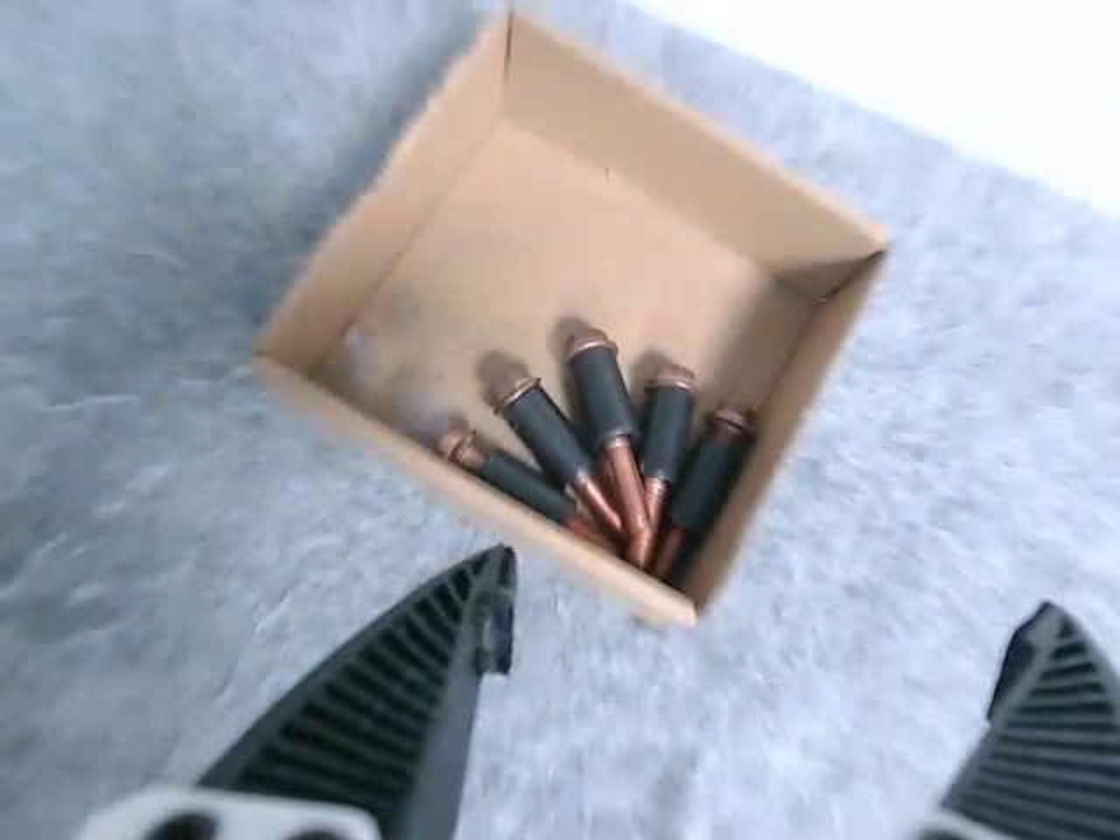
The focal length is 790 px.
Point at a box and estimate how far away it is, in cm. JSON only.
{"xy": [578, 230], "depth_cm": 29.9}
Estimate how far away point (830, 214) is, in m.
0.268
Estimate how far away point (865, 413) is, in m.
0.300
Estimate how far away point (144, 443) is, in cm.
25.8
